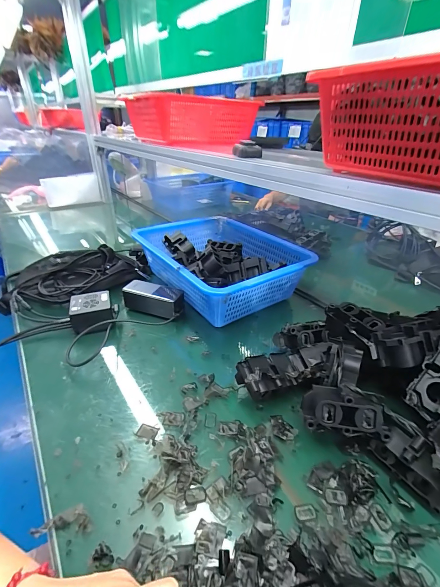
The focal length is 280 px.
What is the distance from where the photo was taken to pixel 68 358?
511 millimetres

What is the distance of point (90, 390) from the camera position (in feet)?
1.489

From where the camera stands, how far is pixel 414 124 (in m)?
0.315

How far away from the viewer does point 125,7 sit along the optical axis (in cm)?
136.4

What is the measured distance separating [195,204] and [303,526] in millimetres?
1520

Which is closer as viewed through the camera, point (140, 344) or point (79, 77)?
point (140, 344)

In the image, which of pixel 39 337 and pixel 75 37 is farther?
pixel 75 37

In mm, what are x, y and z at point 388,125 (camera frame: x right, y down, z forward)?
(196, -196, 330)

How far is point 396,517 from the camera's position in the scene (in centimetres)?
31.0

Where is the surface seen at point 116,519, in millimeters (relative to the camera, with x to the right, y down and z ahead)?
(-112, 243, 305)

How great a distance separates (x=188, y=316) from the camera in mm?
655

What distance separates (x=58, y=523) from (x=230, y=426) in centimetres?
21.8

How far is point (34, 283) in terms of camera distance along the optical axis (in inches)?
28.26

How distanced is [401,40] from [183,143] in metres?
0.601

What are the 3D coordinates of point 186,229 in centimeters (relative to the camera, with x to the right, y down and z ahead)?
(-10.1, -19.1, 85.0)

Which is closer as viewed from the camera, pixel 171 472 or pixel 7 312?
pixel 171 472

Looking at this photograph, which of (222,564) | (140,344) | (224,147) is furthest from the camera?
(224,147)

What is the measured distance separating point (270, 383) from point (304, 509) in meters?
0.147

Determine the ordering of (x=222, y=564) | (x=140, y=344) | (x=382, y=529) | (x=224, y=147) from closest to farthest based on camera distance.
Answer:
(x=222, y=564) < (x=382, y=529) < (x=140, y=344) < (x=224, y=147)

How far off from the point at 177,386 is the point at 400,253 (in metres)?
0.856

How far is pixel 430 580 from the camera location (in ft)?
0.881

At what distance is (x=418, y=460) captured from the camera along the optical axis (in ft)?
1.068

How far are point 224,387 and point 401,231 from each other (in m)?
0.856
